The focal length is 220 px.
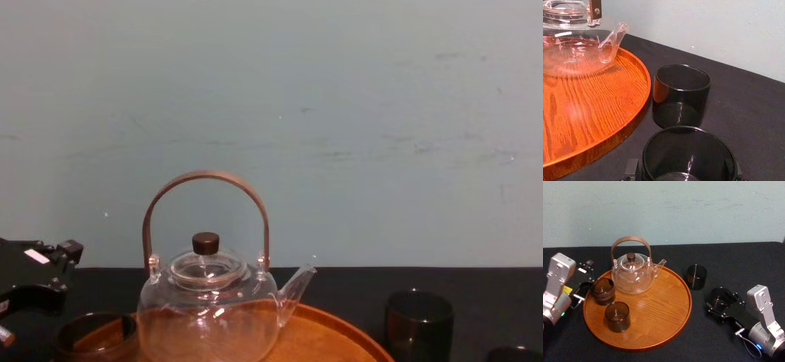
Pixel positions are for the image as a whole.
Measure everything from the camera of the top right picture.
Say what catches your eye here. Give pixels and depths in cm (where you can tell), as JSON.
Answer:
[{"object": "dark glass", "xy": [688, 157]}, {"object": "tray", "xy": [565, 131], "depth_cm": 23.9}]

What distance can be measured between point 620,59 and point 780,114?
0.29 meters

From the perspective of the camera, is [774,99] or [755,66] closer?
[774,99]

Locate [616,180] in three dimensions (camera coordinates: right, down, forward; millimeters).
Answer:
(-44, 83, 195)

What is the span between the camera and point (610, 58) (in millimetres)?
336

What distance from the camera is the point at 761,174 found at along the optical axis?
0.21 metres

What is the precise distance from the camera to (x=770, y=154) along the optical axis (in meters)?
0.24

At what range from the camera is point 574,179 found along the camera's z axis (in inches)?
7.59

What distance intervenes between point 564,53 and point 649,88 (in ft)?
0.42

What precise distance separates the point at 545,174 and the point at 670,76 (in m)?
0.17

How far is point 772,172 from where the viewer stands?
0.21 m

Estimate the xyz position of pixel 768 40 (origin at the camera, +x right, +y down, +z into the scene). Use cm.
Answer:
(19.3, -9.3, 39.1)

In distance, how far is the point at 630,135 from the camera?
24.7 cm

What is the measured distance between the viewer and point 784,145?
250mm

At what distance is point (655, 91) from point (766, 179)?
15.1cm

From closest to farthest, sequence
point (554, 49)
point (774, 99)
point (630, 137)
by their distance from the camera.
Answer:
point (630, 137), point (554, 49), point (774, 99)

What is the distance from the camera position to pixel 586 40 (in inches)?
12.29

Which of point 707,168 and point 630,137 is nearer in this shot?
point 707,168
